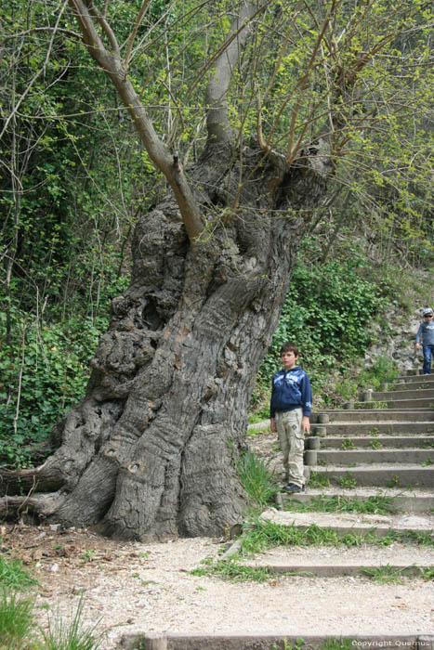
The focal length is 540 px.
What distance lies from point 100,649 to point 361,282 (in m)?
13.8

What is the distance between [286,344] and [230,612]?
11.2 ft

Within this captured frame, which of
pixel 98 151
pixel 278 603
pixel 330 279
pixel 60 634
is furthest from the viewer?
pixel 330 279

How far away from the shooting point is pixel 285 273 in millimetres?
6820

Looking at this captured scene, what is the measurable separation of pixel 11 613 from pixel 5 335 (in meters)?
5.99

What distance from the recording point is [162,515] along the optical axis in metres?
5.32

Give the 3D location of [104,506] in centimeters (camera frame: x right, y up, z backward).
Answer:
(-114, -184, -547)

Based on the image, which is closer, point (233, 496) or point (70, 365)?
point (233, 496)

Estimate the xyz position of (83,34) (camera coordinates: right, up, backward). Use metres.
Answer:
(-1.44, 3.13, -5.80)

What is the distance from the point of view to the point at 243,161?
6.85 metres

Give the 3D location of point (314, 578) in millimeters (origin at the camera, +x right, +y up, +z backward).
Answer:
(771, -2000, -4254)

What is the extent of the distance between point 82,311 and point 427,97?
7.16m

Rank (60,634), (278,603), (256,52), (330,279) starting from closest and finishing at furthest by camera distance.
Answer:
(60,634) → (278,603) → (256,52) → (330,279)

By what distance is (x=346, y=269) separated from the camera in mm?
16047

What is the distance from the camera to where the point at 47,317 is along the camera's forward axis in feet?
33.5

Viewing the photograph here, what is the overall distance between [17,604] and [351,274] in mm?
14029

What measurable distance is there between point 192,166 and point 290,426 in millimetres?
3595

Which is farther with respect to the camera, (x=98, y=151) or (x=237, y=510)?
(x=98, y=151)

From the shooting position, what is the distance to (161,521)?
531 centimetres

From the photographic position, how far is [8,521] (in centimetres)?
534

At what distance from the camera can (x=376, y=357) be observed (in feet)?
48.4

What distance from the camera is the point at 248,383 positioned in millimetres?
6402

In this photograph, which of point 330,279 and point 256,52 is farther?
point 330,279
